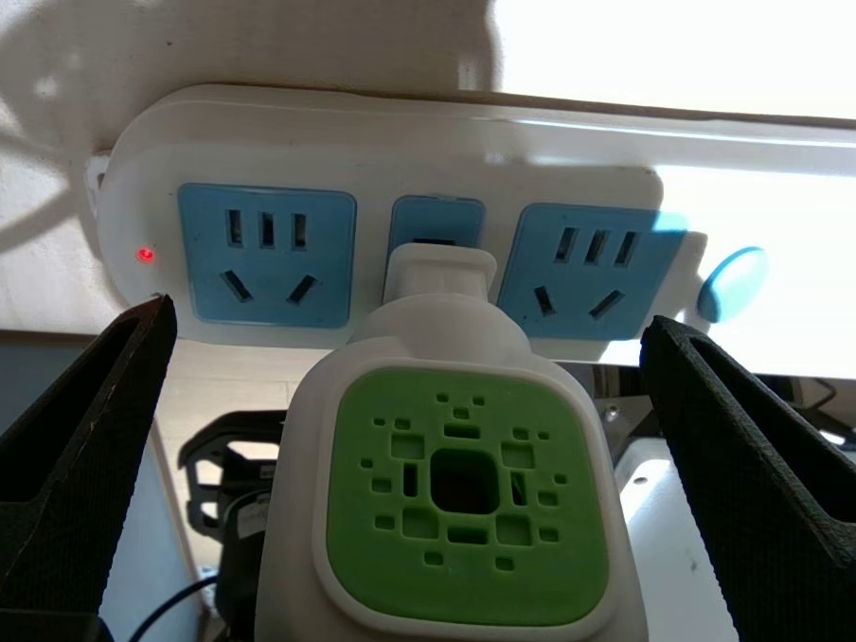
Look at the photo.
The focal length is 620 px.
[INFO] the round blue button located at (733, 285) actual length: 1.8 centimeters
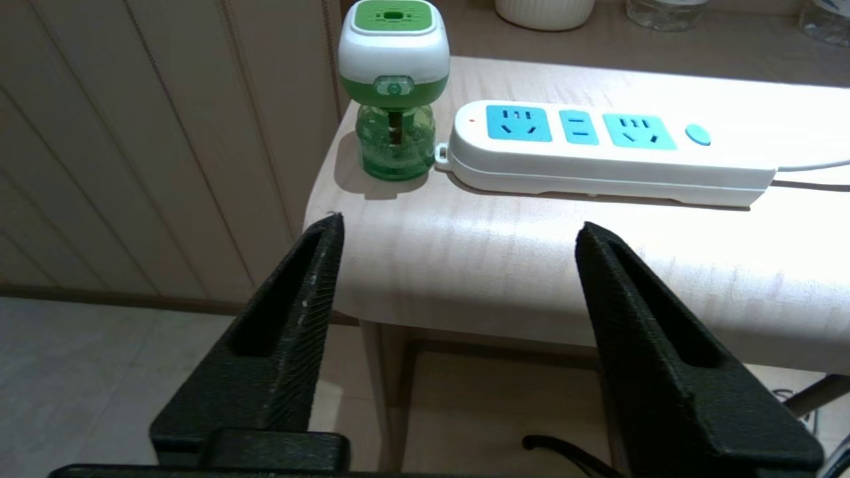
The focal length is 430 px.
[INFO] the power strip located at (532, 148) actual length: 16.7 centimeters
